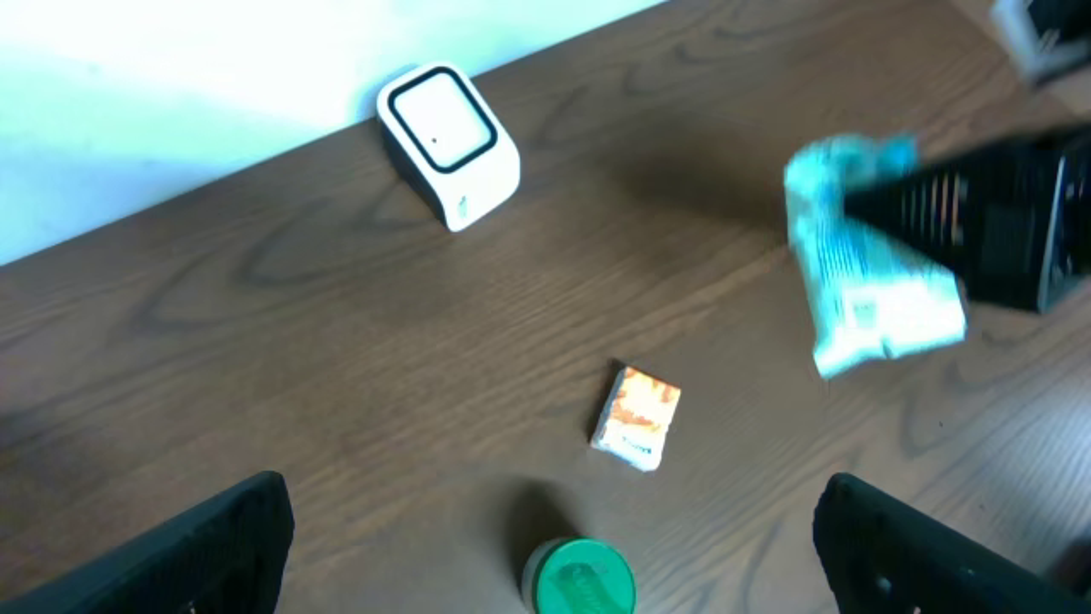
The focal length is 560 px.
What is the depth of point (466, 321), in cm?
49.7
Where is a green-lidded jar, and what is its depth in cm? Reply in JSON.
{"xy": [577, 573], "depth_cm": 35.8}
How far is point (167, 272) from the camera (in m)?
0.47
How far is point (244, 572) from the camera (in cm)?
8.7
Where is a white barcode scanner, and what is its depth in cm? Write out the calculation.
Location: (449, 144)
Opposite edges: (400, 77), (492, 208)
Apparent size = √((492 − 400)² + (208 − 77)²) = 160 px
Actual size ≈ 13.8 cm
Depth = focal length × actual size / apparent size = 560 × 13.8 / 160 = 48.3 cm
